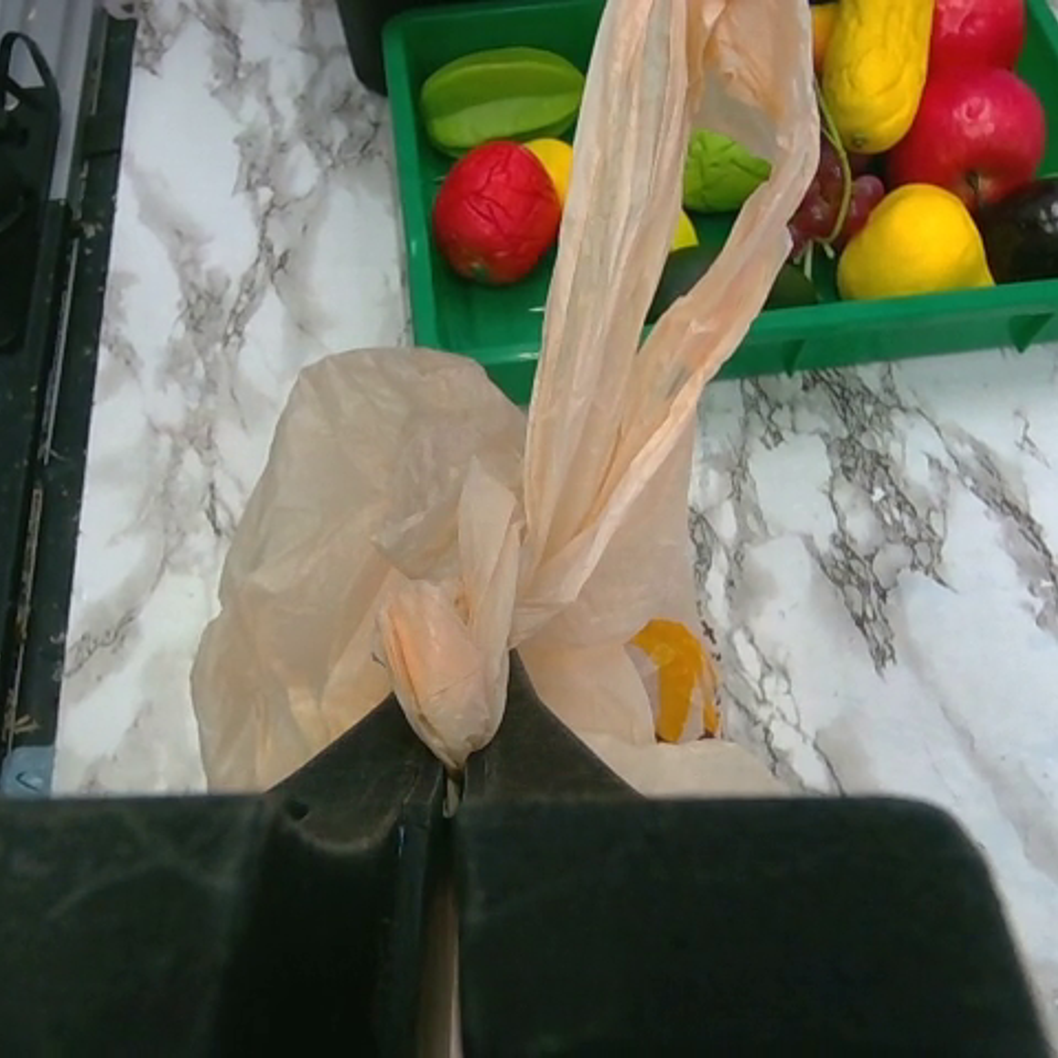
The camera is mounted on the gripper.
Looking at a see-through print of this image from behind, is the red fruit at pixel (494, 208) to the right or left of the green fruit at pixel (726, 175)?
Right

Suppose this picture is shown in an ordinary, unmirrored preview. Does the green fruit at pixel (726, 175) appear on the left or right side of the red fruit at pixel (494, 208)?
Right

